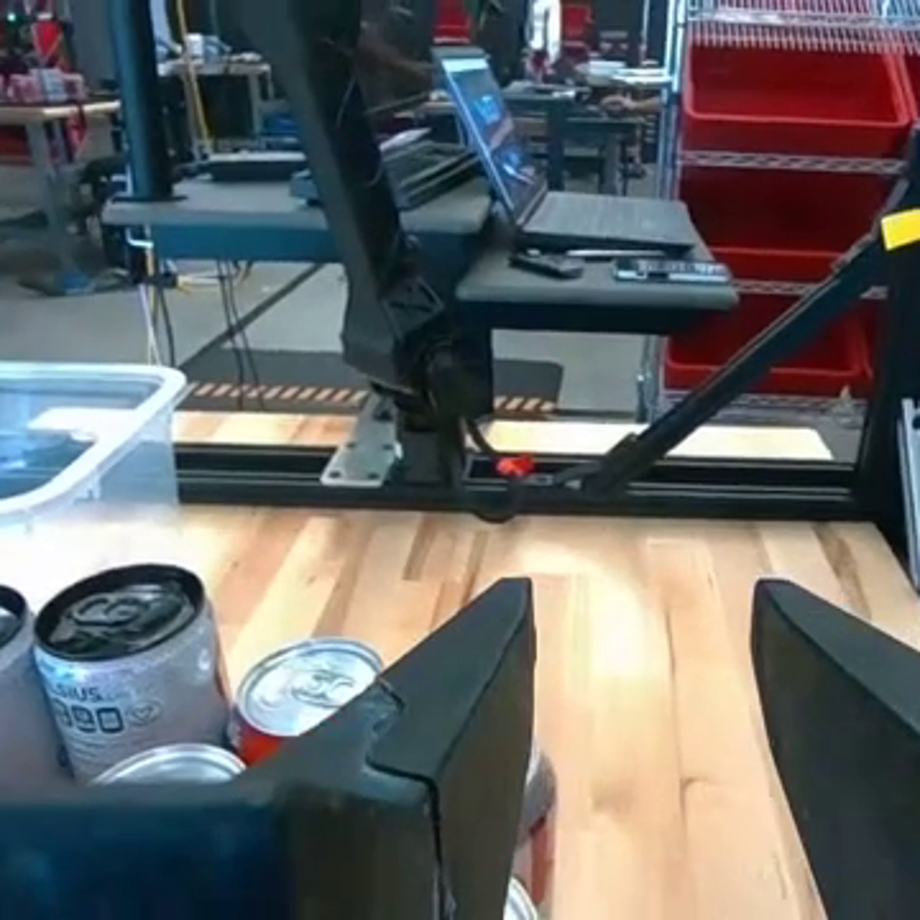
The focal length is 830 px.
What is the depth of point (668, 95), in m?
2.44
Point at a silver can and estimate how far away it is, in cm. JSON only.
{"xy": [123, 627], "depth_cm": 28.1}
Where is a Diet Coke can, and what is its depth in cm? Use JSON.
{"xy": [300, 686], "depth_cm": 30.2}
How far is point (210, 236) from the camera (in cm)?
102.5
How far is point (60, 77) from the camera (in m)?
4.52
